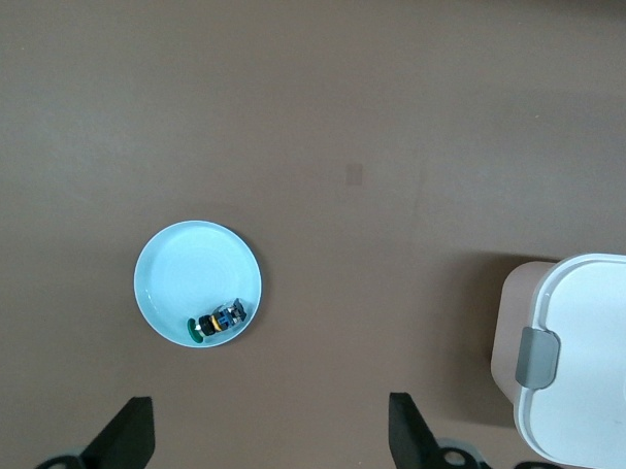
In the camera image, with column numbers increasing leftward, does the grey clip have a smaller or larger column number than the gripper?
smaller
Would you be wrong to say the blue plate seen at (196, 265) is in neither the centre nor the right of the picture?
no
Which direction, right or left, do you sweep the grey clip to get it farther from the gripper, as the camera sees it?
right
